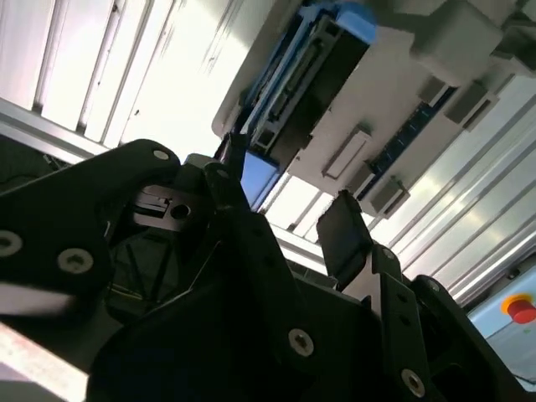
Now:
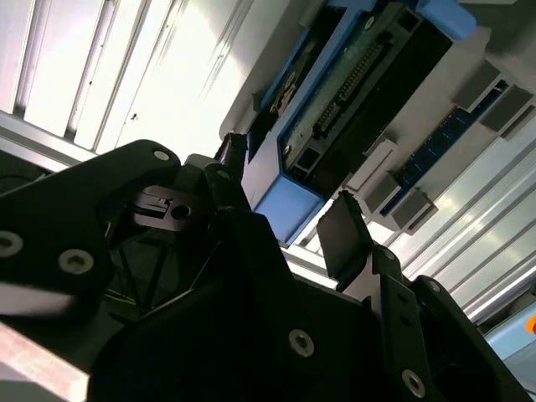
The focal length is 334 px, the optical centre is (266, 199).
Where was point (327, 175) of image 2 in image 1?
[282, 151]
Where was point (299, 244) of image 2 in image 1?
[287, 229]
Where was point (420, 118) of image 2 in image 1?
[391, 112]
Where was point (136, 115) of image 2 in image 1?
[138, 111]
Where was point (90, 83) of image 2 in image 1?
[99, 83]
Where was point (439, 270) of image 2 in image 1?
[419, 254]
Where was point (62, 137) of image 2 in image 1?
[74, 131]
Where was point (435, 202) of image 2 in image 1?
[409, 189]
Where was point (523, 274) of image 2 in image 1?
[499, 259]
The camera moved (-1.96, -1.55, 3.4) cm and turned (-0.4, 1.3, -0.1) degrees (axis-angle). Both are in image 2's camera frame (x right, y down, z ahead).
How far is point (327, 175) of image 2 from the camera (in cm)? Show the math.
In image 1: (282, 151)
Lens distortion: small
Without the rotation = (282, 151) rotated by (0.4, -1.3, 0.1) degrees = (275, 149)
Disparity in x = 275 - 327 = -52 px
Pixels from centre = 275 - 266 = 9 px
Depth = (focal length * move right - pixels from centre * move ahead) / disparity = (334 * (-1.96) - 9 * 3.4) / (-52) = (-654.64 - 30.6) / (-52) = -685.24 / (-52) = 13.2 cm
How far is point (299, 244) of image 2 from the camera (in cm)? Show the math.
In image 1: (287, 229)
Lens distortion: small
Without the rotation = (287, 229) rotated by (0.4, -1.3, 0.1) degrees = (279, 227)
Disparity in x = 279 - 299 = -20 px
Pixels from centre = 279 - 266 = 13 px
Depth = (focal length * move right - pixels from centre * move ahead) / disparity = (334 * (-1.96) - 13 * 3.4) / (-20) = (-654.64 - 44.2) / (-20) = -698.84 / (-20) = 34.9 cm
